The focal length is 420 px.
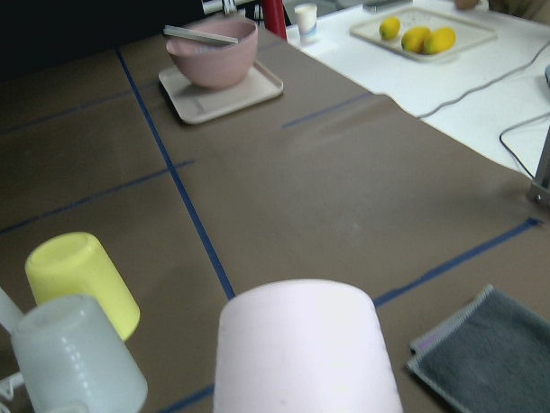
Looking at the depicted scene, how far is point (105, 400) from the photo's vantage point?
0.273 metres

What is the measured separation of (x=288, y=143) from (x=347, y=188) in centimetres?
16.1

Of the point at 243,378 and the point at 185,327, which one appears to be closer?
the point at 243,378

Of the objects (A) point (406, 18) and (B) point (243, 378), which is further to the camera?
(A) point (406, 18)

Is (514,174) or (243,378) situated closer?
(243,378)

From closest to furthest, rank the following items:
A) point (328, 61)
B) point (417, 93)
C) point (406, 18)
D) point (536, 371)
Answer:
point (536, 371)
point (417, 93)
point (328, 61)
point (406, 18)

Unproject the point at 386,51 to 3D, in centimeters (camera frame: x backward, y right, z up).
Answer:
(-118.2, 31.5, 43.7)

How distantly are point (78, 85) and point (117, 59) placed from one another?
0.175 m

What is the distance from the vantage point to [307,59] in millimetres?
970

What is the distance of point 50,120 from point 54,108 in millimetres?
64

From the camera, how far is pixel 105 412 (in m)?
0.269

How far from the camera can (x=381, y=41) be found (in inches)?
48.47

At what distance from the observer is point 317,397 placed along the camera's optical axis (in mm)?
111

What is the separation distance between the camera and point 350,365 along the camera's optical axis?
121 mm

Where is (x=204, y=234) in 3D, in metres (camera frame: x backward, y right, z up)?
(-0.556, -0.094, -0.037)

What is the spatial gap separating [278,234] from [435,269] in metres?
0.190

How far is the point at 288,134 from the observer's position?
0.721 metres

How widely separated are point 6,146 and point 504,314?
94.4cm

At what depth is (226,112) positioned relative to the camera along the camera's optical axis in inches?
32.18

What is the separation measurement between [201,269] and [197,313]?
65mm

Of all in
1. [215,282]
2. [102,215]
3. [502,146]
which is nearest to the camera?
[215,282]

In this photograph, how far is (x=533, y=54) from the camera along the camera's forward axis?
102.9 cm

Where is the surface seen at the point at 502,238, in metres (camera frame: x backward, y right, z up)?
(-0.467, 0.255, -0.036)
